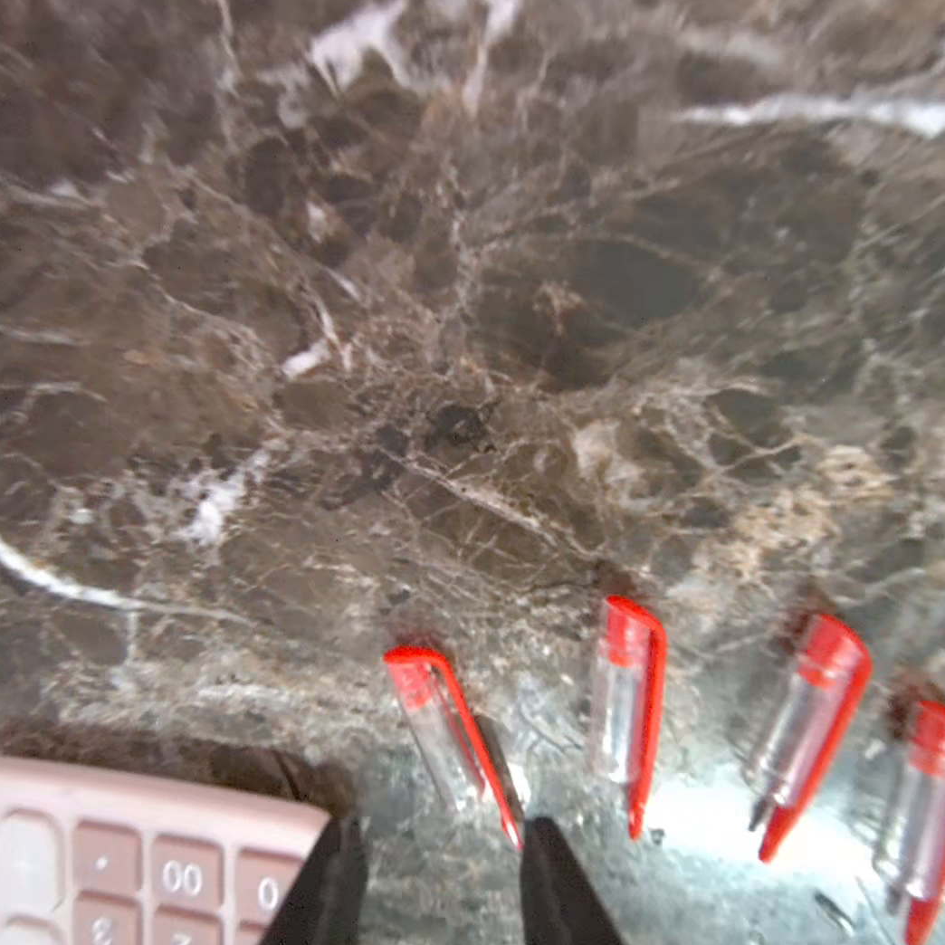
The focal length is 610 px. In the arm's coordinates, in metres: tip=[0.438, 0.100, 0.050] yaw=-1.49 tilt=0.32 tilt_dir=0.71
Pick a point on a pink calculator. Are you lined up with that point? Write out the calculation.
Pink calculator: at (100, 887)
Going straight down, the gripper lands at: (468, 704)
Error right in the image: about -0.087 m
Error up in the image: about -0.046 m
Image right, in the arm's axes = (cos(yaw), sin(yaw)) = (cos(-1.49), sin(-1.49)) = (0.081, -0.997)
Image up, in the arm's axes = (-sin(yaw), cos(yaw)) = (0.997, 0.081)
Move = error right * image right + error up * image up = -0.087 * (0.081, -0.997) + (-0.046) * (0.997, 0.081) = (-0.053, 0.083) m
New position = tip + move = (0.438, 0.100) + (-0.053, 0.083) = (0.385, 0.183) m
Length of the move = sqrt((-0.053)^2 + 0.083^2) = 0.098 m
Lined up (within 0.02 m)? 0.098 >= 0.02, so no
